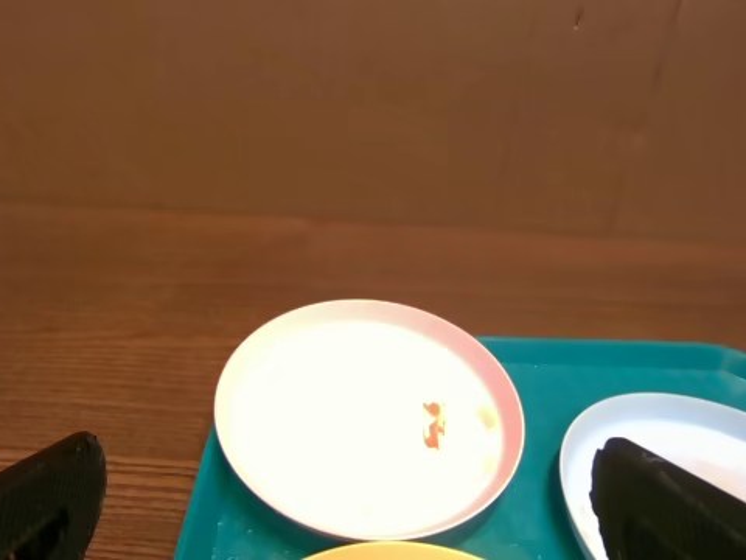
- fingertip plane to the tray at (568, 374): 24.3 cm
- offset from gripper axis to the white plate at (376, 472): right 1.6 cm; down 15.4 cm
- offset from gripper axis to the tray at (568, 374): right 16.6 cm; down 16.0 cm
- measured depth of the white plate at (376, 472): 29.0 cm
